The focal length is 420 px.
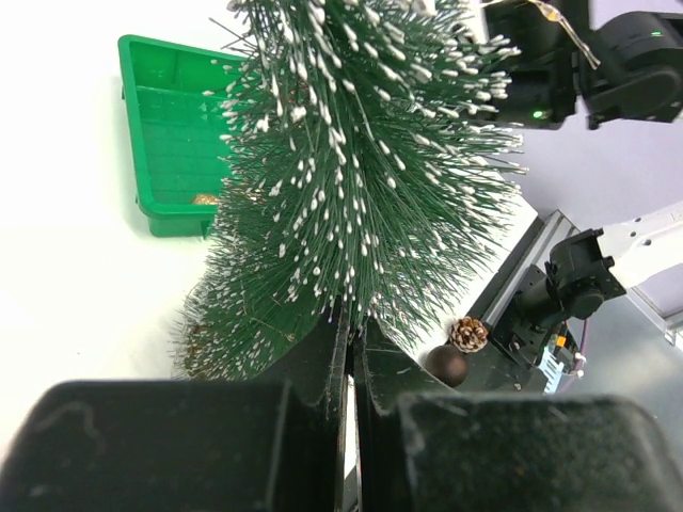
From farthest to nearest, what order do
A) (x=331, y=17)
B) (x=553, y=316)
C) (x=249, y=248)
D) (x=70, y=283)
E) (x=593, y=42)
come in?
(x=553, y=316)
(x=70, y=283)
(x=593, y=42)
(x=249, y=248)
(x=331, y=17)

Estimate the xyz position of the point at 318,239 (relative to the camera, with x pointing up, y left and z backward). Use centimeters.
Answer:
(0.5, 0.9, -12.7)

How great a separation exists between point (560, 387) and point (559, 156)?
1.427ft

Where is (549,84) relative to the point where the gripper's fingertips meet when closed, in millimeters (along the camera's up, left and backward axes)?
(153, -156, -172)

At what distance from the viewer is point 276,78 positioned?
0.108 metres

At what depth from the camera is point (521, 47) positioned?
304 millimetres

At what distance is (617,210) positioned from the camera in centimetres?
76.5

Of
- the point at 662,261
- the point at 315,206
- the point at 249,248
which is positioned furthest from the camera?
the point at 662,261

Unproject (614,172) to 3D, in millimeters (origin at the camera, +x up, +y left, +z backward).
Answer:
(150, -476, -734)

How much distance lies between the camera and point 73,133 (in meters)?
0.431

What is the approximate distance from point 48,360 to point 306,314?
0.287 m

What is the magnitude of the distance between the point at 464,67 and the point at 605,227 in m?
0.477

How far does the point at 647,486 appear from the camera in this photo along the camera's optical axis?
0.029 metres

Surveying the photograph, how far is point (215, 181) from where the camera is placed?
479 mm

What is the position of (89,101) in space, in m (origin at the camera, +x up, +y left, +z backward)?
(0.173, 0.288, -0.460)

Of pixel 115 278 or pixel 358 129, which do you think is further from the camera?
pixel 115 278

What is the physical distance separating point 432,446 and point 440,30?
0.109 m

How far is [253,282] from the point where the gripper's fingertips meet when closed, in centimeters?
3.8

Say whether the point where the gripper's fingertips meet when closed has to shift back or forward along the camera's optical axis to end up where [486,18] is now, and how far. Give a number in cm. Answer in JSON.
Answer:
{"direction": "forward", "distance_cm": 14.9}

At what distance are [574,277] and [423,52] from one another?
0.472m

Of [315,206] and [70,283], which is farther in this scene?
[70,283]

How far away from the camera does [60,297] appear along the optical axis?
0.347m

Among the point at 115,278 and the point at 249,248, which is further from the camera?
the point at 115,278

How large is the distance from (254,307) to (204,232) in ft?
0.954

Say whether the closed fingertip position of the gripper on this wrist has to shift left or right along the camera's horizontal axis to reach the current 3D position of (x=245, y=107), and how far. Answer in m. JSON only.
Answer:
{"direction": "left", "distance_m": 0.030}

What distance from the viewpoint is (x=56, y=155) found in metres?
0.410

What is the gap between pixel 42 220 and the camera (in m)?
0.372
